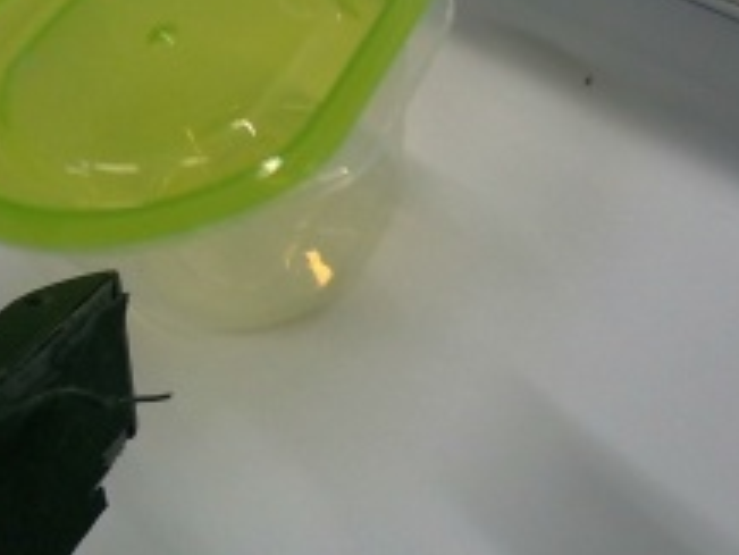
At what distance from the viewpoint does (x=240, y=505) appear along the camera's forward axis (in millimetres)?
157

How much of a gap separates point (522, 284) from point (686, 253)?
0.037 m

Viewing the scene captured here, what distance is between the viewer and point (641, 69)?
0.635ft

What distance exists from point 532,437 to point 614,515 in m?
0.021

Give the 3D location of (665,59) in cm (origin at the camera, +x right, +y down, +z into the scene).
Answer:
(8.0, -5.9, 19.3)

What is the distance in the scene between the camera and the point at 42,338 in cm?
7.6

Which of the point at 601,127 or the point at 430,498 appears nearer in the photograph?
the point at 430,498

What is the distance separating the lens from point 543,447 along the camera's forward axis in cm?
14.8

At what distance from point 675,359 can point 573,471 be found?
32mm

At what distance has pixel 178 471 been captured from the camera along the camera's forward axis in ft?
0.539

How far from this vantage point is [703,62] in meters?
0.190

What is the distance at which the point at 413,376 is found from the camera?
6.42 inches

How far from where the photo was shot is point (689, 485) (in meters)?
0.138

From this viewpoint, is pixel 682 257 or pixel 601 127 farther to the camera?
pixel 601 127

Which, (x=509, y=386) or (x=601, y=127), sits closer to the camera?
(x=509, y=386)

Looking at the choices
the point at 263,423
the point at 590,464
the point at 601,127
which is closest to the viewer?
the point at 590,464

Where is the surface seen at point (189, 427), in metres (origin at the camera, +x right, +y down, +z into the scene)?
(-0.040, 0.034, 0.169)

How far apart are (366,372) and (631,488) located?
0.060 meters

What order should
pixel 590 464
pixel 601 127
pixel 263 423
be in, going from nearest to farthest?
pixel 590 464, pixel 263 423, pixel 601 127

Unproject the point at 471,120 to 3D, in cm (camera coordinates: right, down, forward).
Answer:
(2.8, -4.2, 19.7)

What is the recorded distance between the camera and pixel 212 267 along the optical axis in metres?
0.189

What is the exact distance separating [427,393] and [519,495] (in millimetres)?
29

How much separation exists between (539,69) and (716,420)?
4.17 inches
